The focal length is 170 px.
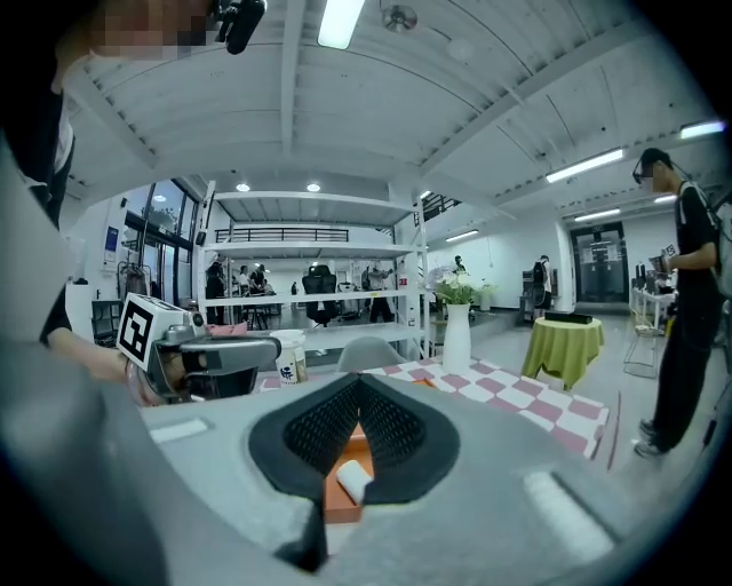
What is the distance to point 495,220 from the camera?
372.8cm

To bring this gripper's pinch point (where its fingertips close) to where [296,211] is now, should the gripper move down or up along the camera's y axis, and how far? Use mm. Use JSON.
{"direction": "up", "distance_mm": 841}

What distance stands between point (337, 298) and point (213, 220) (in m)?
8.072

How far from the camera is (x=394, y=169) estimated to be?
2190 millimetres

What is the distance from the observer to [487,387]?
40.0 centimetres

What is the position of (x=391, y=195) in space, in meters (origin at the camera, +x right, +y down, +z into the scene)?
(0.413, -1.331, 2.253)

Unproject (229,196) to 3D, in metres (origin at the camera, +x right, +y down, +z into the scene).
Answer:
(-1.071, -0.748, 1.089)

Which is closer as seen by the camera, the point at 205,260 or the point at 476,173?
the point at 205,260

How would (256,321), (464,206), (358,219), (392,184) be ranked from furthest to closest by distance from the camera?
(464,206)
(256,321)
(392,184)
(358,219)

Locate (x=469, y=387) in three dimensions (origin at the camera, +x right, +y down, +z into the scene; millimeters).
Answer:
(314, 288, 420)

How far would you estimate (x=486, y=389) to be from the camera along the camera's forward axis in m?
0.391

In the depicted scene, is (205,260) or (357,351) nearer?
(357,351)

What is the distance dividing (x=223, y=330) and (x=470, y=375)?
1.445 meters

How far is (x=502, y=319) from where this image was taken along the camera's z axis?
3076 millimetres

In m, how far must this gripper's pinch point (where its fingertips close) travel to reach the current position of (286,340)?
0.346

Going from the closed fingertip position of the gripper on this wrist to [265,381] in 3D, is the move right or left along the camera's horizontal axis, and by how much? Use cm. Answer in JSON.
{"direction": "left", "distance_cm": 32.3}

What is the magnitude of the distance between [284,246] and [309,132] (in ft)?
5.077

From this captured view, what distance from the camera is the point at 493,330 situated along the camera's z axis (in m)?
2.964

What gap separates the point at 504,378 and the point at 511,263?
456.5 centimetres

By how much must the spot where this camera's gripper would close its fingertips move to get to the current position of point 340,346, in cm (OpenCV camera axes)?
(-17.6, 41.6, 126.9)

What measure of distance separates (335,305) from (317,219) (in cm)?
127.1

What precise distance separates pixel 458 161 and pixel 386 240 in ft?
10.341

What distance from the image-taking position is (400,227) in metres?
2.089

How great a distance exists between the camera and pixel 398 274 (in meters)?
2.061

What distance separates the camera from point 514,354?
2.088m

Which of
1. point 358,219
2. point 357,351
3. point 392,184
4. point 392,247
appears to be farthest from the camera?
point 392,184

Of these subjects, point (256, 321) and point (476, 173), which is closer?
point (476, 173)
